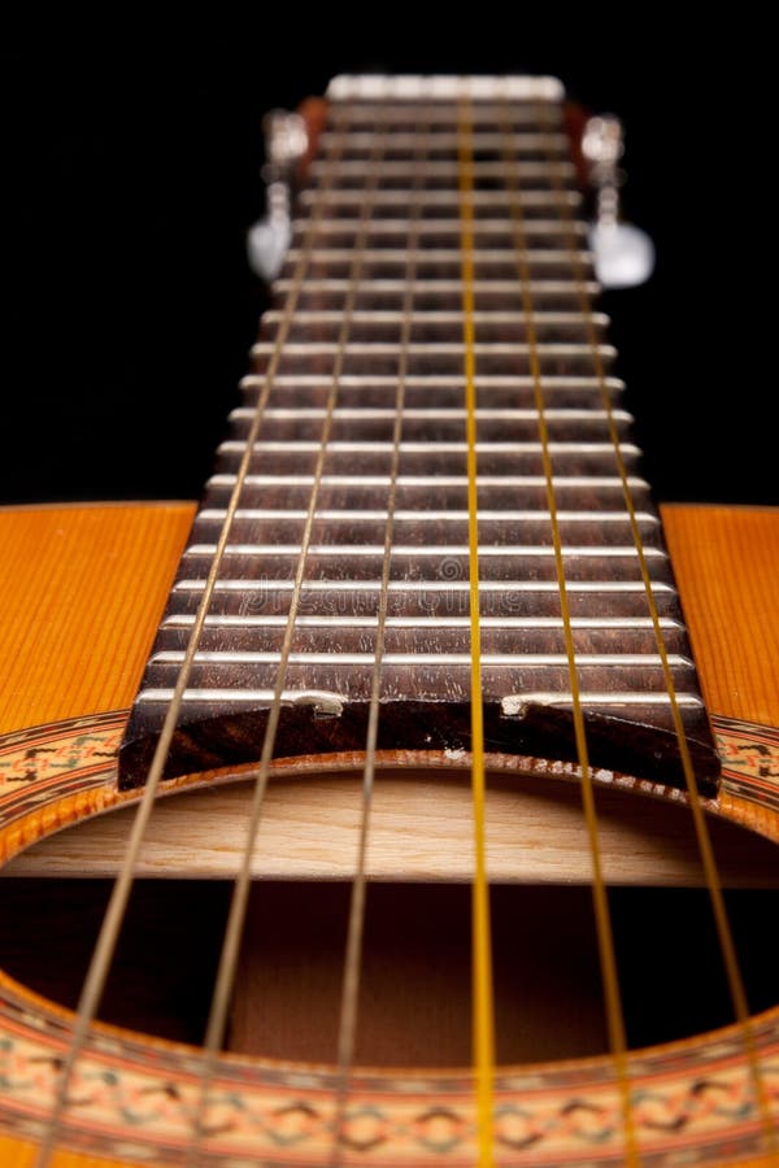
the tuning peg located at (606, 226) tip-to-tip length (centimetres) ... 3.6
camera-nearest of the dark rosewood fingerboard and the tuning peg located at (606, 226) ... dark rosewood fingerboard
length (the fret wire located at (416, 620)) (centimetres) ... 6.8
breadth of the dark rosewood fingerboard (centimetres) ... 6.3
